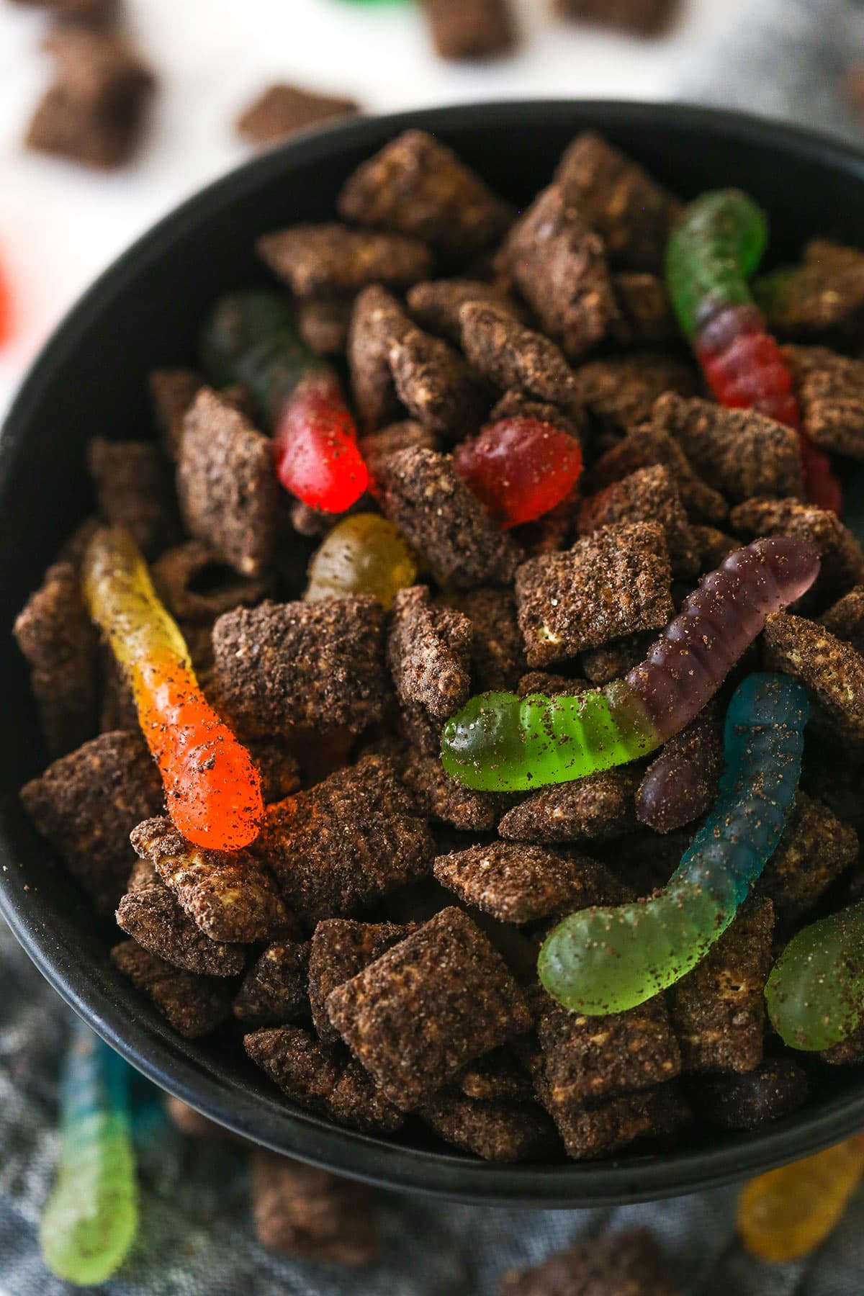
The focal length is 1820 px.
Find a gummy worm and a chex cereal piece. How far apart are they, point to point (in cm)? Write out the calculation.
Gummy worm: at (644, 693), depth ~ 21.4 cm
Chex cereal piece: at (428, 1007), depth ~ 21.1 cm
Offset in the image plane ~ 4.4 cm
Depth offset = 21.4 - 21.1 = 0.3 cm
Straight-line distance = sqrt(offset in the image plane**2 + depth offset**2) = sqrt(4.4**2 + 0.3**2) = 4.4 cm
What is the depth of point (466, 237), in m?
0.275
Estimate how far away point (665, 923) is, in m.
0.209
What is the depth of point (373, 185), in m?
0.273
